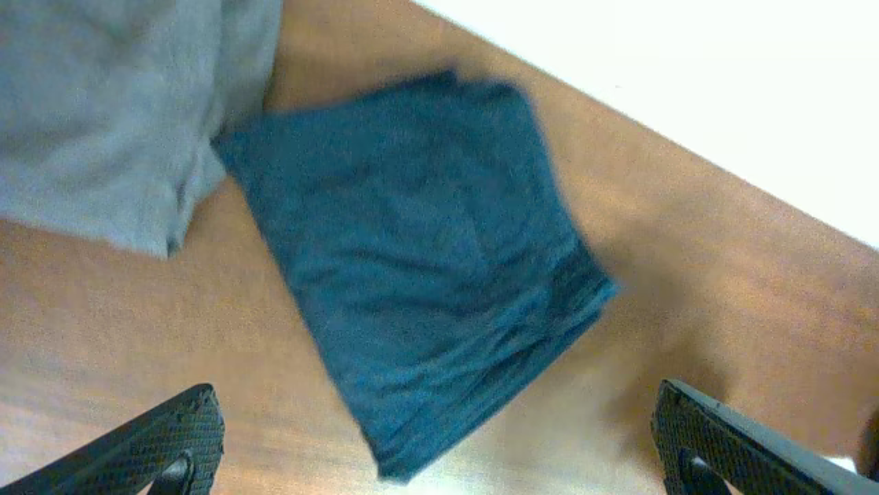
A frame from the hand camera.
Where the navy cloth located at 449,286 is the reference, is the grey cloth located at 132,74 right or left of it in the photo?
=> Left.
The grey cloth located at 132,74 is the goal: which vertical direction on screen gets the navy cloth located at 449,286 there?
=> Up.
